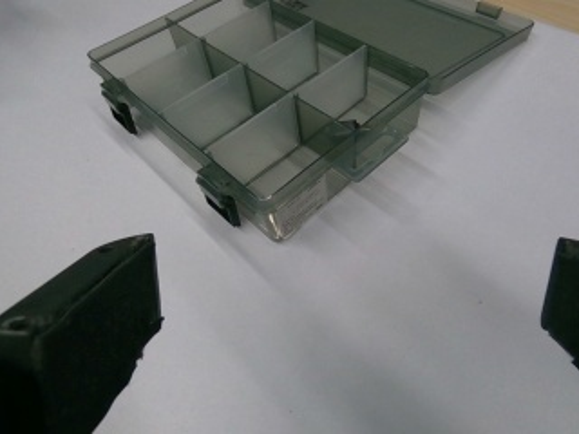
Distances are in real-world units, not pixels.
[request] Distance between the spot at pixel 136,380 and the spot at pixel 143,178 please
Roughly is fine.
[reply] Around 13 cm, point to point.
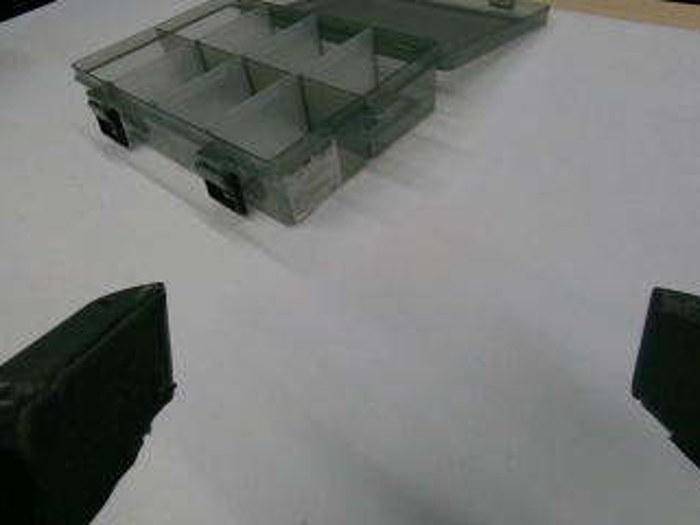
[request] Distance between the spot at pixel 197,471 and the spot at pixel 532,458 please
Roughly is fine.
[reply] Around 11 cm, point to point.
